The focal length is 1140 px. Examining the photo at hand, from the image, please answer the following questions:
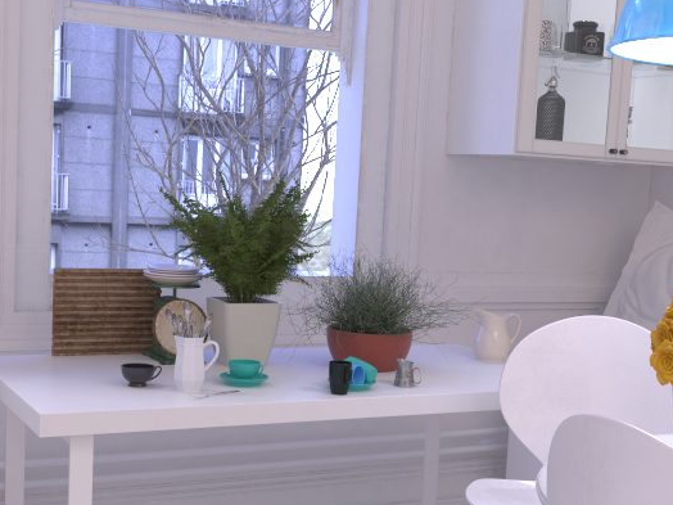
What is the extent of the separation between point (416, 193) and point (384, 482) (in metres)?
1.01

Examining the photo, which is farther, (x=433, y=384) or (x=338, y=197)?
(x=338, y=197)

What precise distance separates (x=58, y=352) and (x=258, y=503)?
38.4 inches

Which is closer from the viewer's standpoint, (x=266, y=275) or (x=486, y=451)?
(x=266, y=275)

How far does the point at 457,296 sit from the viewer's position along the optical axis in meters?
3.99

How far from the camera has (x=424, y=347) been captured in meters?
3.57

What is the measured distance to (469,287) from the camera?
13.2ft

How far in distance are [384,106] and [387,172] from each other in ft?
0.73

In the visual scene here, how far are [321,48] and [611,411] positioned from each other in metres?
1.72

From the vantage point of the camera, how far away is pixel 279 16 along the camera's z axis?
3775mm

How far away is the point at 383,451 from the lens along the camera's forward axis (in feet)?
12.9

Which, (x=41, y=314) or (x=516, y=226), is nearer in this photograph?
(x=41, y=314)

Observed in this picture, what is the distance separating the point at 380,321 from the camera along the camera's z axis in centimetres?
307

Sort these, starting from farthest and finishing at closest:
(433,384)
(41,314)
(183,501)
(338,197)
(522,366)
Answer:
(338,197) → (183,501) → (41,314) → (433,384) → (522,366)

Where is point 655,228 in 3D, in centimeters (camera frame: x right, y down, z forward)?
(116, -9, 414)

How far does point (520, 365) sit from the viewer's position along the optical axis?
8.83ft

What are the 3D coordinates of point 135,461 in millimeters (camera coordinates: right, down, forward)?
(-623, 649, 3512)

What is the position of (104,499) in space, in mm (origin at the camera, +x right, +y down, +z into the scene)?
(-709, 755, 3463)

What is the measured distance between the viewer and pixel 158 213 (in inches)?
274

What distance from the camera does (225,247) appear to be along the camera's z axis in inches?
115

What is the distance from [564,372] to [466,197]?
1387mm

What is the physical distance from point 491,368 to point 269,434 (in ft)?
2.84

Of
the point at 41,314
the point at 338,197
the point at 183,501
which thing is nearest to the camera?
the point at 41,314
